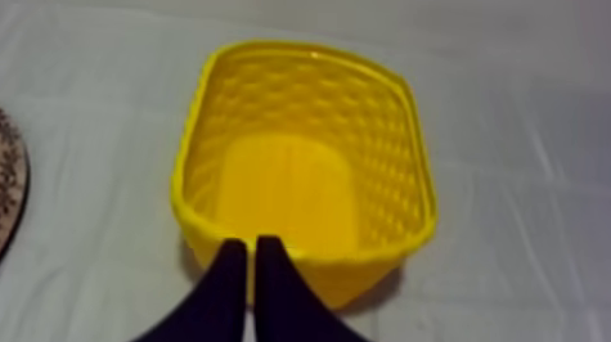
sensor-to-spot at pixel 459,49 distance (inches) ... 25.8
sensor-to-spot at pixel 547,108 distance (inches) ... 24.8
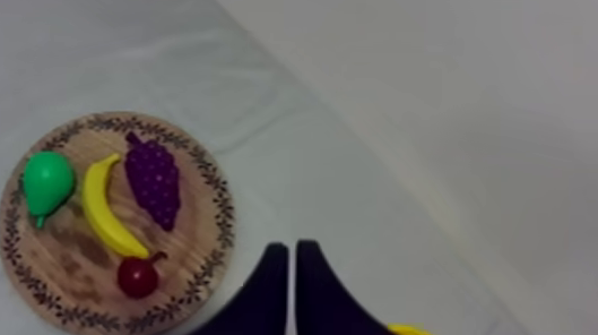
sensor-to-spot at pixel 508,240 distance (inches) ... 22.0
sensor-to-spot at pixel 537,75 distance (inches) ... 17.8
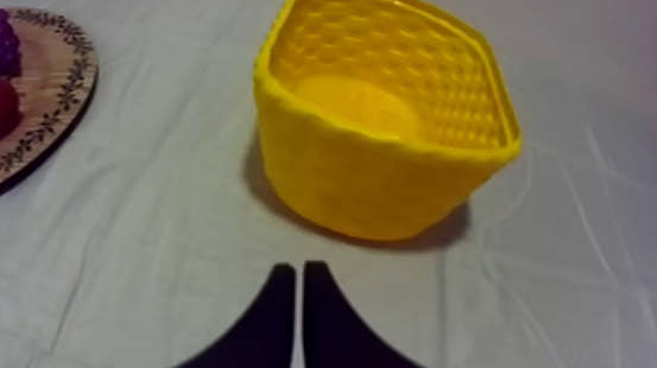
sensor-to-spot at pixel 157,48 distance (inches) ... 16.8
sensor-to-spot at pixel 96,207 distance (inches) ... 11.5
